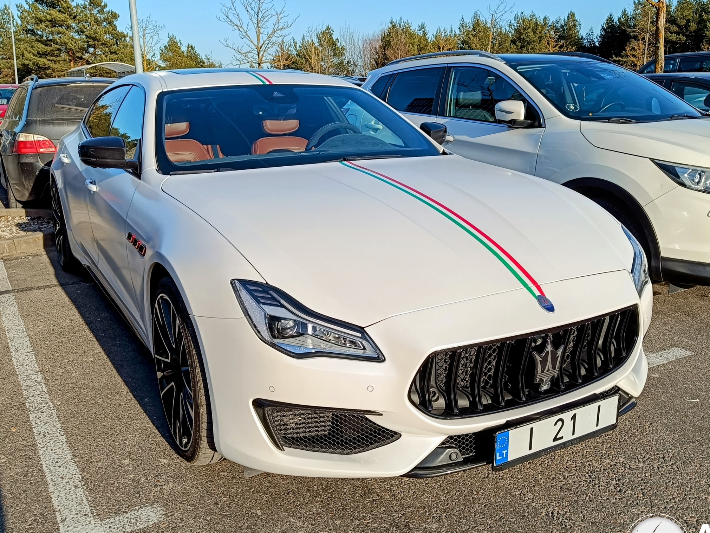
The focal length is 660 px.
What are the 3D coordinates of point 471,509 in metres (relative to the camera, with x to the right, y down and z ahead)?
(0.44, 0.92, 2.54)

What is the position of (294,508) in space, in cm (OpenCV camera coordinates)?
(-23, 92, 254)

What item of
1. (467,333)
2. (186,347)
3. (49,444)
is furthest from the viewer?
(49,444)

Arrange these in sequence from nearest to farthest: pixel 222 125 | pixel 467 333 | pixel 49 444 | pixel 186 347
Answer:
pixel 467 333 < pixel 186 347 < pixel 49 444 < pixel 222 125

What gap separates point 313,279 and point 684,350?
2.79m

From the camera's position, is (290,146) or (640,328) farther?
(290,146)

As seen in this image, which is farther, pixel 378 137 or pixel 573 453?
pixel 378 137

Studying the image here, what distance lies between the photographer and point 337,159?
3.45m

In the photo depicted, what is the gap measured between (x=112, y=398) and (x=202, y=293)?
142 centimetres

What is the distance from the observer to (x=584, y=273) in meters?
2.46

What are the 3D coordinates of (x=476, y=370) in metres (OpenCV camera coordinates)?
(0.40, 0.34, 2.20)

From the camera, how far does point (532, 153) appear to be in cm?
513

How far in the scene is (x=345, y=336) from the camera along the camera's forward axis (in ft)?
6.92

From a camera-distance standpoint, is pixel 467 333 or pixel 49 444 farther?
pixel 49 444

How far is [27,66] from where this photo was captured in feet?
169

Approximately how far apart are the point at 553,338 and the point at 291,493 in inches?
46.6

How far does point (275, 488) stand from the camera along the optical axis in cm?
266

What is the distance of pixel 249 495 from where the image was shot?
2.62 metres

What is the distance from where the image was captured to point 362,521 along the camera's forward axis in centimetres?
247

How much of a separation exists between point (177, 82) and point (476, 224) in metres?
2.13

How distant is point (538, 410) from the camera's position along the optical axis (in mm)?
2275

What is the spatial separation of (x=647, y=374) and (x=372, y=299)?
1.75 metres

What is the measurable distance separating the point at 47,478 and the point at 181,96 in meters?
2.06
